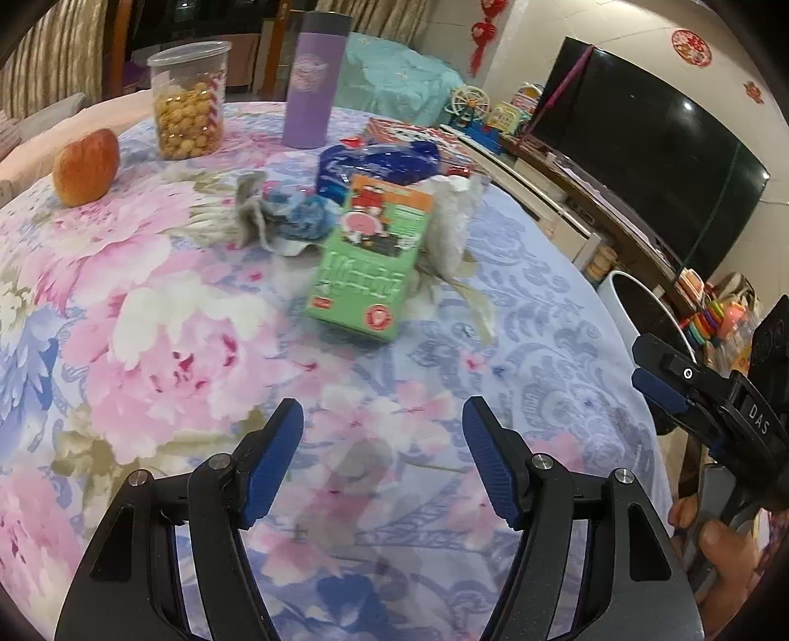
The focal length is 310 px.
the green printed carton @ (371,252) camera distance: 6.1 inches
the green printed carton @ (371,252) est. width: 1.9 inches
